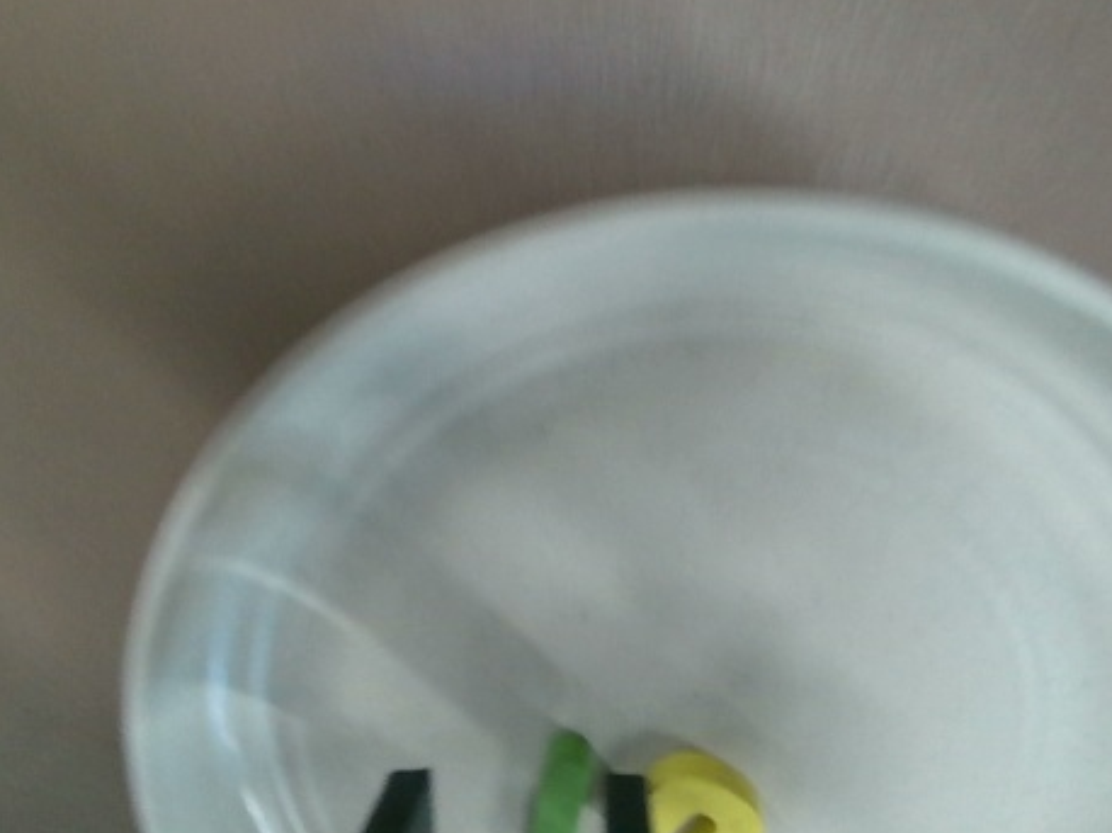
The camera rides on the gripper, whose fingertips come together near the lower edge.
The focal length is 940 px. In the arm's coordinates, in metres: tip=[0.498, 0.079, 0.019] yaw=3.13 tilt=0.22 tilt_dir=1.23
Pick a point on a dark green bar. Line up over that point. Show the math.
Dark green bar: at (562, 809)
Where the gripper would land: (530, 784)
Offset right in the image ≈ 0.006 m
Offset up in the image ≈ -0.003 m
Image right, in the arm's axes = (cos(yaw), sin(yaw)) = (cos(3.13), sin(3.13)) = (-1.000, 0.012)
Image up, in the arm's axes = (-sin(yaw), cos(yaw)) = (-0.012, -1.000)
Move = offset right × image right + offset up × image up = 0.006 × (-1.000, 0.012) + (-0.003) × (-0.012, -1.000) = (-0.006, 0.003) m
Goal = tip + move = (0.498, 0.079) + (-0.006, 0.003) = (0.492, 0.082) m
Distance to move = √((-0.006)² + 0.003²) = 0.007 m
Lined up already (within 0.02 m)? 0.007 < 0.02, so yes
